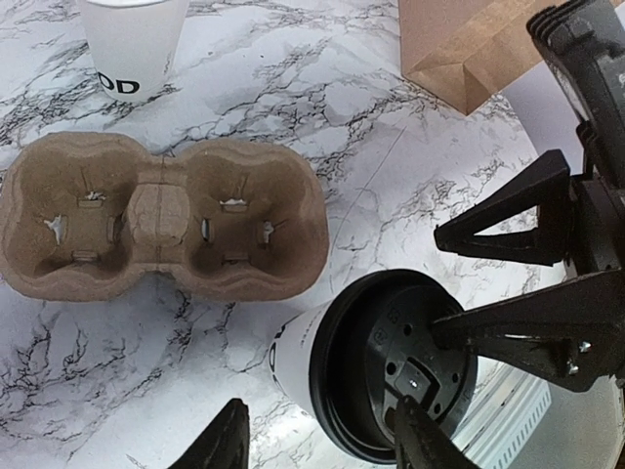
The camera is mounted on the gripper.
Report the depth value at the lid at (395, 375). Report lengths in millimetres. 118 mm
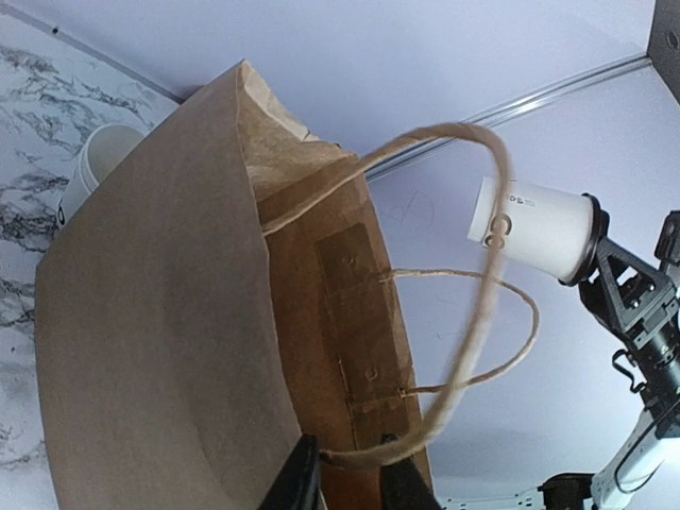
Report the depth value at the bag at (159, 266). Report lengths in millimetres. 139 mm
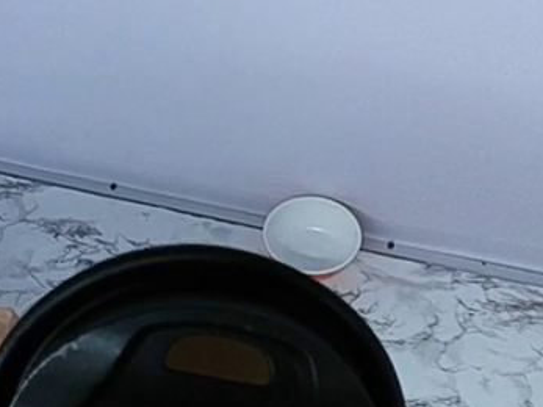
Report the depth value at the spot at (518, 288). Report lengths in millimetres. 655 mm
